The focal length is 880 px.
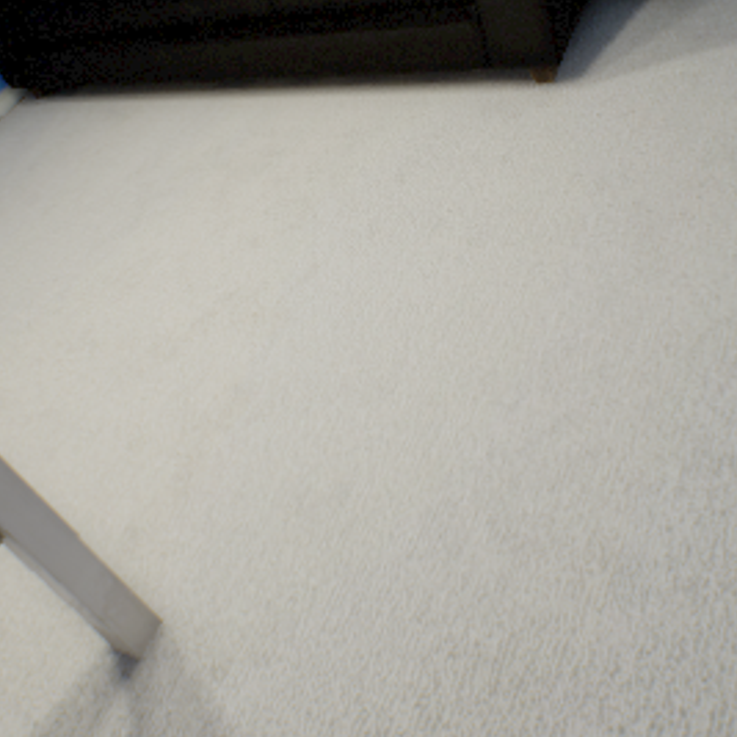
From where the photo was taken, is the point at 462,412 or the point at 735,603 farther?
the point at 462,412

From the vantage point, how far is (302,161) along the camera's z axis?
8.65 feet

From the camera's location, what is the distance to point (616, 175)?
2114mm

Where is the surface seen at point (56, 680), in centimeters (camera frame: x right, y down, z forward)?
(-57, 54, 176)

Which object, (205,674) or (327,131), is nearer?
(205,674)

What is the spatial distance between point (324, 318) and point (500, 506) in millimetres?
695

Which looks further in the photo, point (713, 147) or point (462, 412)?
point (713, 147)

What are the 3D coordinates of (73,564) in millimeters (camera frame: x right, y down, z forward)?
(-485, 302, 1555)

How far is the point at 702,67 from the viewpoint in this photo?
227cm

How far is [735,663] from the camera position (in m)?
1.37

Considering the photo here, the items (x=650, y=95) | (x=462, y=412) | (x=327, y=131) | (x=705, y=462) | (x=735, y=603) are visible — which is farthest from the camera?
(x=327, y=131)

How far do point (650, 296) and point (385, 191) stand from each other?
2.77 ft

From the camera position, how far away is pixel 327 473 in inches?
72.7

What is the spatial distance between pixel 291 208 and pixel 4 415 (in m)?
0.92

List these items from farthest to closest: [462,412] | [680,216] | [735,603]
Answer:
[680,216]
[462,412]
[735,603]

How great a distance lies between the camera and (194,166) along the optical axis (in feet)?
9.30

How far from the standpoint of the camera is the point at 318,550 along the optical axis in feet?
5.71

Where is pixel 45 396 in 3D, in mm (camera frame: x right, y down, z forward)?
(-820, 47, 2317)

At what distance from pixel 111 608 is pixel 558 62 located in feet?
5.70

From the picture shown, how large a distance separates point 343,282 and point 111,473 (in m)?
0.69

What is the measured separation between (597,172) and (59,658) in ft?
5.15

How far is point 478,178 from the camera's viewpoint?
229 centimetres

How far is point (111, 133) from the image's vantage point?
3.21 meters
